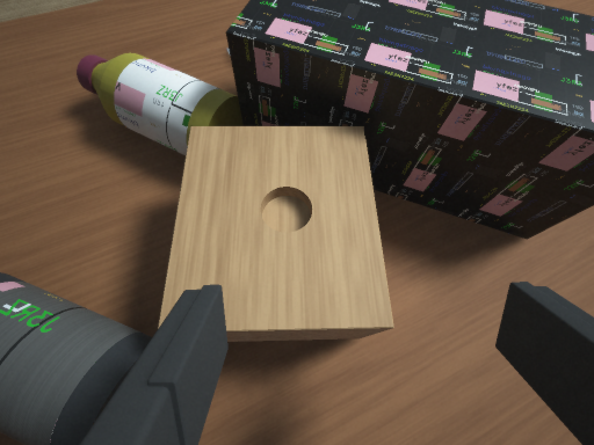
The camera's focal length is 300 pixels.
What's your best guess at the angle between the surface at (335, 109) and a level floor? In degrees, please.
~90 degrees

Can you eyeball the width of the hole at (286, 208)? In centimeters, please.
~2.7 centimeters

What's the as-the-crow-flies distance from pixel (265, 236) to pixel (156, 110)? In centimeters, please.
~13.6 centimeters

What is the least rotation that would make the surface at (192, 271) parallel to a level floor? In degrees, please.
~0 degrees

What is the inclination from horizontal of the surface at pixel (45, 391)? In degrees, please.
~3 degrees

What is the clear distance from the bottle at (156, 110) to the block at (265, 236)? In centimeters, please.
~0.6 centimeters

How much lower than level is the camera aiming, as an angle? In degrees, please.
~65 degrees

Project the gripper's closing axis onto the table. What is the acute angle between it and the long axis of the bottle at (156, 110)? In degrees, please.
~28 degrees

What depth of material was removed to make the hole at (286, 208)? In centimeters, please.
~1.0 centimeters

